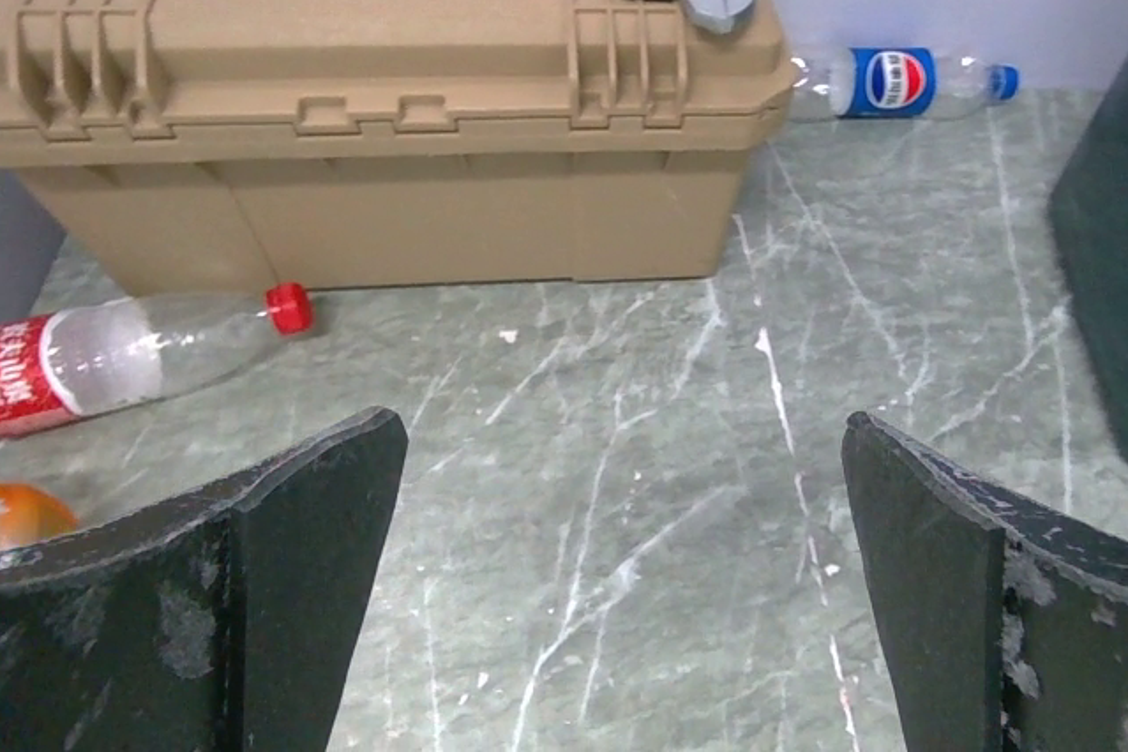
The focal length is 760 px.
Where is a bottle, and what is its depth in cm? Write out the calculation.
Location: (13, 380)
Opposite edges: (94, 308), (115, 408)
Apparent size = sqrt((115 - 94)^2 + (408 - 308)^2) = 102 px
Physical size ≈ 6.2 cm
Depth = focal length * physical size / apparent size = 760 * 6.2 / 102 = 46.2 cm
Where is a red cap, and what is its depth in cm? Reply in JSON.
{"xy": [288, 302], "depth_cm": 47.5}
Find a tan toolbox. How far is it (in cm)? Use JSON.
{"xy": [329, 135], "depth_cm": 38.9}
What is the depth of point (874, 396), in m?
0.520
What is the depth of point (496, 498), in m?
0.460
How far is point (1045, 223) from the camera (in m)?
0.630
